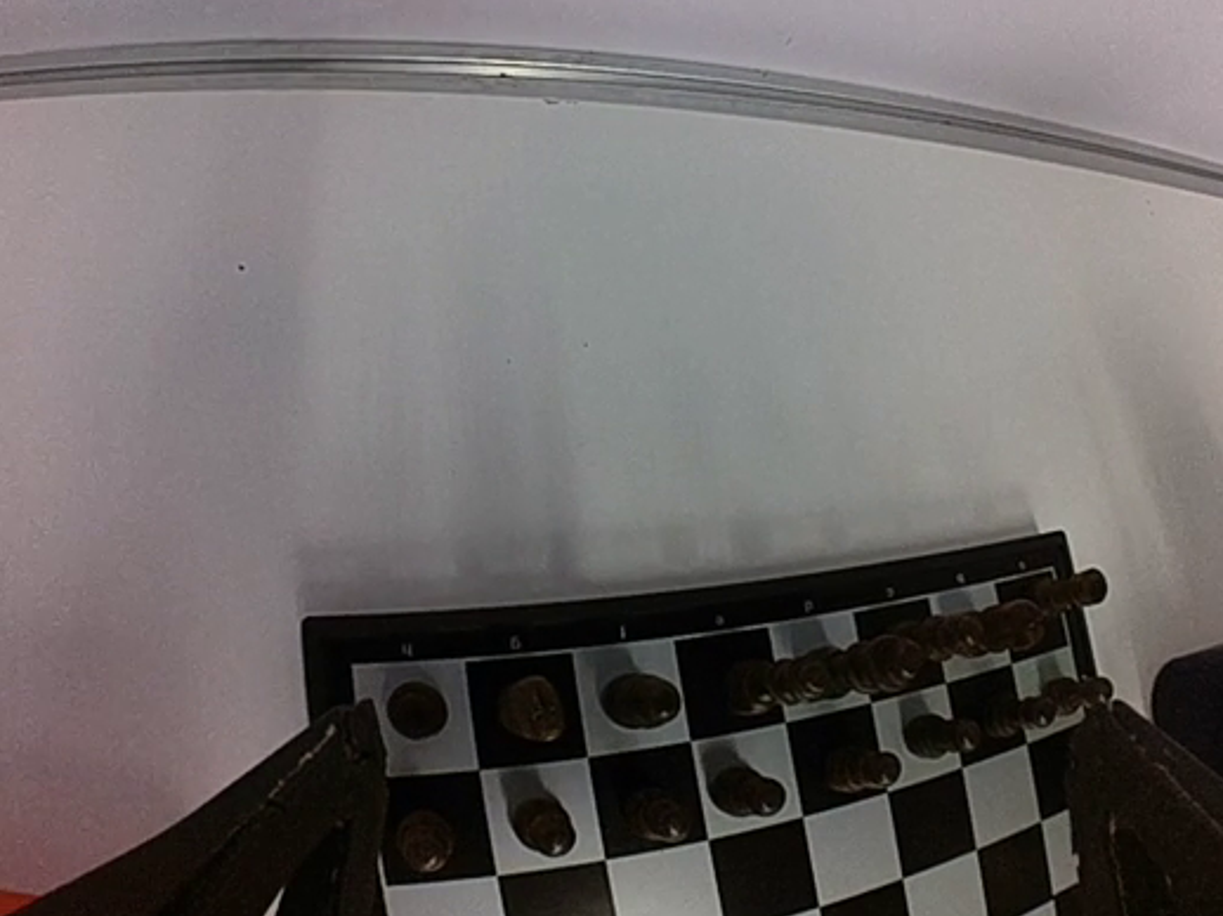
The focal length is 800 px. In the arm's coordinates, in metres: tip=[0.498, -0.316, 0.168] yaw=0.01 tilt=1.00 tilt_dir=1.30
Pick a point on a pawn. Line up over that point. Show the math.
Pawn: pixel (643, 702)
Going straight down, the gripper lands at: (534, 752)
Gap right in the image ≈ 0.028 m
Gap up in the image ≈ 0.017 m
Image right, in the arm's axes = (cos(yaw), sin(yaw)) = (cos(0.01), sin(0.01)) = (1.000, 0.010)
Image up, in the arm's axes = (-sin(yaw), cos(yaw)) = (-0.010, 1.000)
Move = gap right * image right + gap up * image up = 0.028 * (1.000, 0.010) + 0.017 * (-0.010, 1.000) = (0.028, 0.017) m
Goal = tip + move = (0.498, -0.316) + (0.028, 0.017) = (0.526, -0.299) m
Distance to move = sqrt(0.028^2 + 0.017^2) = 0.033 m
Lined up already (within 0.02 m)? 0.033 >= 0.02, so no
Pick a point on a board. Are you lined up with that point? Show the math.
Board: pixel (957, 848)
Going straight down, the gripper lands at: (534, 752)
Gap right in the image ≈ 0.144 m
Gap up in the image ≈ -0.036 m
Image right, in the arm's axes = (cos(yaw), sin(yaw)) = (cos(0.01), sin(0.01)) = (1.000, 0.010)
Image up, in the arm's axes = (-sin(yaw), cos(yaw)) = (-0.010, 1.000)
Move = gap right * image right + gap up * image up = 0.144 * (1.000, 0.010) + (-0.036) * (-0.010, 1.000) = (0.144, -0.035) m
Goal = tip + move = (0.498, -0.316) + (0.144, -0.035) = (0.642, -0.351) m
Distance to move = sqrt(0.144^2 + (-0.035)^2) = 0.148 m
Lined up (within 0.02 m)? 0.148 >= 0.02, so no
